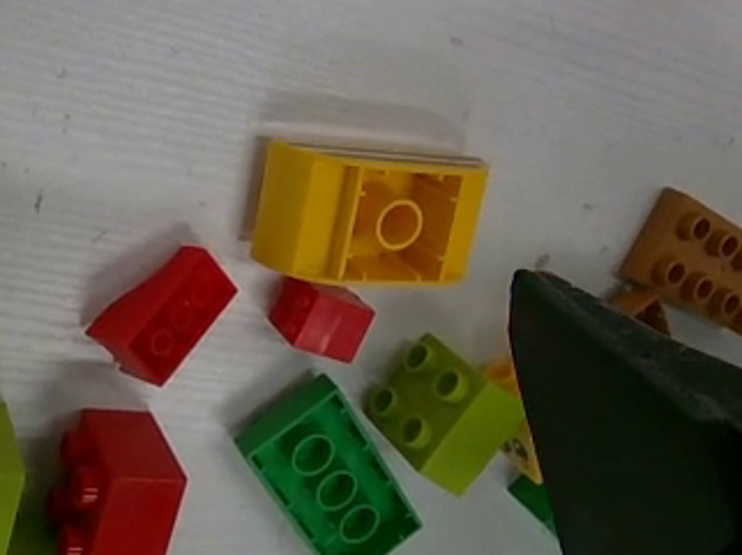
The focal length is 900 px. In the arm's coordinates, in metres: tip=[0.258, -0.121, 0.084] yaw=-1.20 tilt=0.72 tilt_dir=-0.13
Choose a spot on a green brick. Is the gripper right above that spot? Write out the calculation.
Green brick: pixel (307, 445)
Where the gripper would land: (125, 181)
Gap right in the image ~ 0.047 m
Gap up in the image ~ -0.081 m
Image right, in the arm's axes = (cos(yaw), sin(yaw)) = (cos(-1.20), sin(-1.20)) = (0.362, -0.932)
Image up, in the arm's axes = (-sin(yaw), cos(yaw)) = (0.932, 0.362)
Move = gap right * image right + gap up * image up = 0.047 * (0.362, -0.932) + (-0.081) * (0.932, 0.362) = (-0.058, -0.073) m
Goal = tip + move = (0.258, -0.121) + (-0.058, -0.073) = (0.200, -0.194) m
Length of the move = sqrt((-0.058)**2 + (-0.073)**2) = 0.093 m
Lined up (within 0.02 m)? 0.093 >= 0.02, so no
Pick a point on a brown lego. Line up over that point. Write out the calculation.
Brown lego: pixel (692, 254)
Where the gripper would land: (125, 181)
Gap right in the image ~ 0.182 m
Gap up in the image ~ -0.042 m
Image right, in the arm's axes = (cos(yaw), sin(yaw)) = (cos(-1.20), sin(-1.20)) = (0.362, -0.932)
Image up, in the arm's axes = (-sin(yaw), cos(yaw)) = (0.932, 0.362)
Move = gap right * image right + gap up * image up = 0.182 * (0.362, -0.932) + (-0.042) * (0.932, 0.362) = (0.027, -0.185) m
Goal = tip + move = (0.258, -0.121) + (0.027, -0.185) = (0.285, -0.306) m
Length of the move = sqrt(0.027**2 + (-0.185)**2) = 0.187 m
Lined up to begin with (within 0.02 m)? 0.187 >= 0.02, so no
